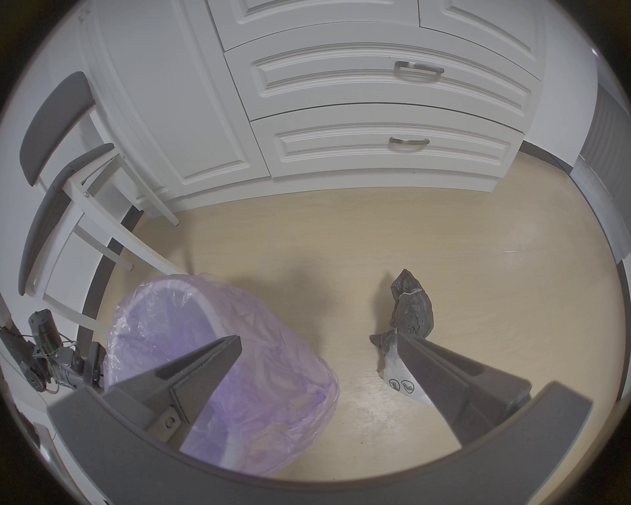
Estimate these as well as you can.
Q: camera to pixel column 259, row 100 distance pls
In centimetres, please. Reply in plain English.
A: The distance from the camera to pixel column 259, row 100 is 30.0 centimetres.
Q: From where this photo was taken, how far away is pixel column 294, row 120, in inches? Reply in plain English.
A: The depth of pixel column 294, row 120 is 13.6 inches.
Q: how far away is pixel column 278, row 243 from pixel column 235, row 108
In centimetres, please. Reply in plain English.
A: The distance of pixel column 235, row 108 from pixel column 278, row 243 is about 37.0 centimetres.
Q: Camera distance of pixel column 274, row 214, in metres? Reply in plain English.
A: The camera sees pixel column 274, row 214 at a depth of 0.531 metres.
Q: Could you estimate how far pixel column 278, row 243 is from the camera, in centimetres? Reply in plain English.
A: The depth of pixel column 278, row 243 is 46.6 centimetres.
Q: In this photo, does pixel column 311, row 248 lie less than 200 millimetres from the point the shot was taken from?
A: No
